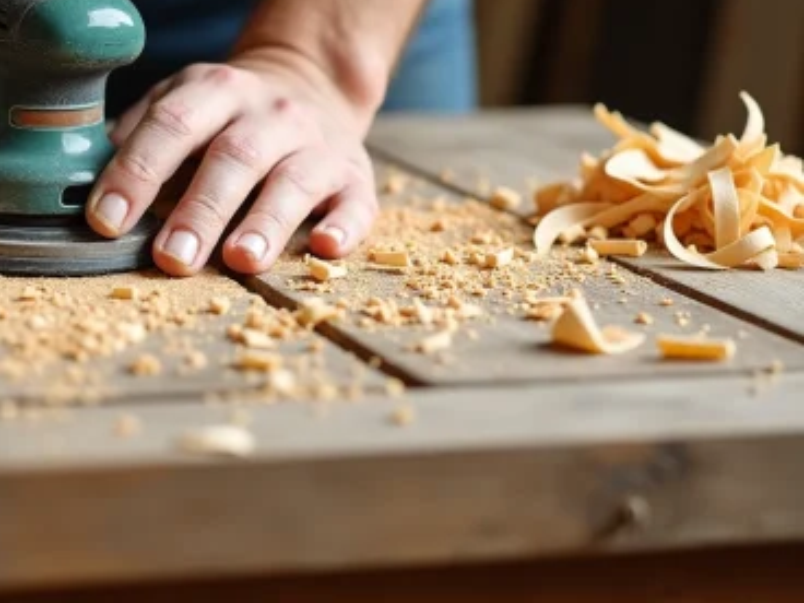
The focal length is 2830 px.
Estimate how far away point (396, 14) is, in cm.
147.6
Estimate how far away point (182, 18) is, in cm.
173.8
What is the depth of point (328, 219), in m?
1.34
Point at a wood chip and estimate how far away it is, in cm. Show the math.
Position in the image: (590, 333)
Endpoints: (556, 320), (639, 346)
Size in pixels = sqrt((639 - 556)^2 + (346 - 320)^2) = 87 px
True size: about 3.6 cm
Depth = focal length * true size / size in pixels = 2830 * 3.6 / 87 = 117.1 cm
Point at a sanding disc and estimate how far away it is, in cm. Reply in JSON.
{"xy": [9, 241], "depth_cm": 127.5}
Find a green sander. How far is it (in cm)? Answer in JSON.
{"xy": [7, 112], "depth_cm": 130.3}
